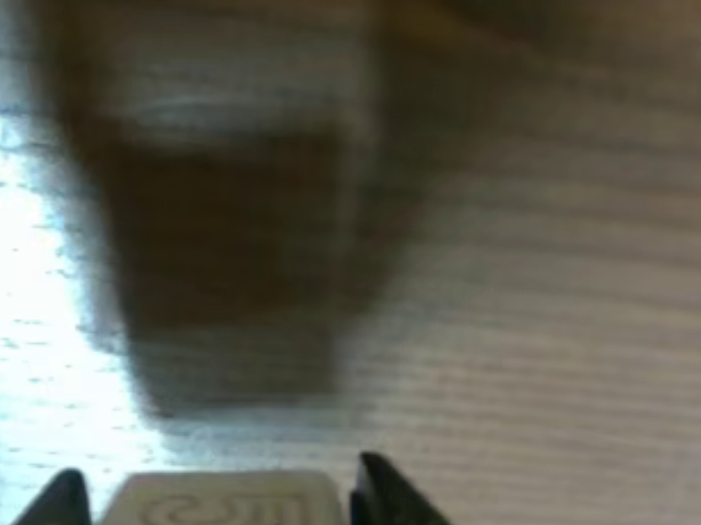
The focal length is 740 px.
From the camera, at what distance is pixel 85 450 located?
113 mm

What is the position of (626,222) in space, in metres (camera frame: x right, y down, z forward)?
(0.037, -0.006, 0.111)

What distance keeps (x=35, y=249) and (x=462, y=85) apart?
0.191 ft

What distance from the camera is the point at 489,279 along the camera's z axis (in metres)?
0.11

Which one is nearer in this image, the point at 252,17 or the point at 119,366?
the point at 252,17

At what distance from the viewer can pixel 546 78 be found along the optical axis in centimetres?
9.6

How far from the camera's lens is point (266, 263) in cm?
10.2

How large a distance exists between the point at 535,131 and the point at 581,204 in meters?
0.01

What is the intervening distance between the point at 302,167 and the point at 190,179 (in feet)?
0.05

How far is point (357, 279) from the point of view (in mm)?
107

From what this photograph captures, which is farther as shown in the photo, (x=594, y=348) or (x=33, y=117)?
(x=594, y=348)

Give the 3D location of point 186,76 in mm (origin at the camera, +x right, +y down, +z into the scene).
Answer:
(-19, -22, 85)

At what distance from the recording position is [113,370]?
10.6cm

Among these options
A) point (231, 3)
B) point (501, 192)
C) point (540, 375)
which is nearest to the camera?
point (231, 3)

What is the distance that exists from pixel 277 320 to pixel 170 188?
0.03 m

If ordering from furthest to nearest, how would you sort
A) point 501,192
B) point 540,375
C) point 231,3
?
point 540,375 > point 501,192 > point 231,3

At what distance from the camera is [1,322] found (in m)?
0.10

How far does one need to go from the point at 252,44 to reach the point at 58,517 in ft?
0.19

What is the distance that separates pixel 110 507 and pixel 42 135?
0.149ft

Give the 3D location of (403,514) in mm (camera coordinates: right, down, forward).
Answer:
(5, 26, 78)

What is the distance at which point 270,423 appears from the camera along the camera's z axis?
0.388ft

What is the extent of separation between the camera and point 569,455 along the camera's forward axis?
0.450 ft

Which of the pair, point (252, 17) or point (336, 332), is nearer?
point (252, 17)
